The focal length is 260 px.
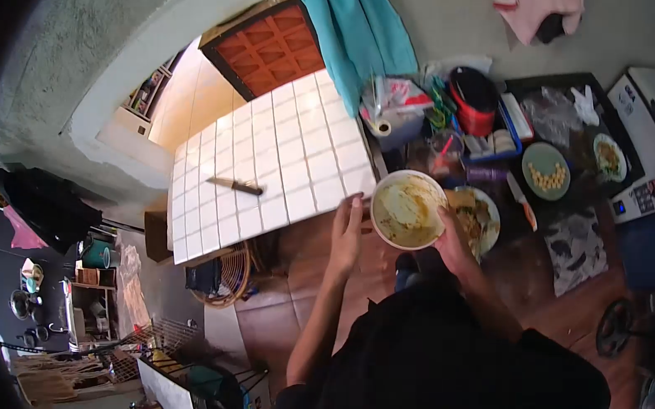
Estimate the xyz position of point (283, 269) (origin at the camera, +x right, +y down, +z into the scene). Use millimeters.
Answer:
(-296, 417, 1613)

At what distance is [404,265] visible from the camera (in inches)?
56.45

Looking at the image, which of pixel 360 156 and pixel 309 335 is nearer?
pixel 309 335

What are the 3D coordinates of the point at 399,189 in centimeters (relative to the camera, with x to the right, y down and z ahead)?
(14.4, -3.0, 50.0)

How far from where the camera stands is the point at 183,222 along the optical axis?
2.689 feet

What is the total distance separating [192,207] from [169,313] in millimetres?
1841

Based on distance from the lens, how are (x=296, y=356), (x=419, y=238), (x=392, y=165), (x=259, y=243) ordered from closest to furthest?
(x=296, y=356)
(x=419, y=238)
(x=392, y=165)
(x=259, y=243)

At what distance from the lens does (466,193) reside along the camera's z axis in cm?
69.7

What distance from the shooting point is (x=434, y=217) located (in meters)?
0.476

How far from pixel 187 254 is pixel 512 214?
1317 mm

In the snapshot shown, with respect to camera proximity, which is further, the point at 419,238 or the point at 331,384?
the point at 331,384

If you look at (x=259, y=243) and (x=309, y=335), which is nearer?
(x=309, y=335)

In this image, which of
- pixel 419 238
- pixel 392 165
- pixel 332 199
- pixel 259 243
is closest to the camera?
pixel 419 238

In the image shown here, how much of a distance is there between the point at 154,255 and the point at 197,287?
34.8 centimetres

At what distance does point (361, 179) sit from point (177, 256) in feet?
2.282

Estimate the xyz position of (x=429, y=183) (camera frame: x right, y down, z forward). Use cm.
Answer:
(19.2, -4.1, 45.7)

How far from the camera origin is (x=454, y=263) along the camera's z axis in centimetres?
41.3

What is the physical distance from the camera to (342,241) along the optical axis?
0.432 metres

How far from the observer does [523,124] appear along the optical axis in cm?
67.8

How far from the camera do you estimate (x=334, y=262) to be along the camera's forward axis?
427 mm

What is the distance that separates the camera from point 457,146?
65.0 cm

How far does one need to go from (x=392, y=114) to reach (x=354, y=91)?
0.411ft

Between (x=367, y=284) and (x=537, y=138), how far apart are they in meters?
1.155
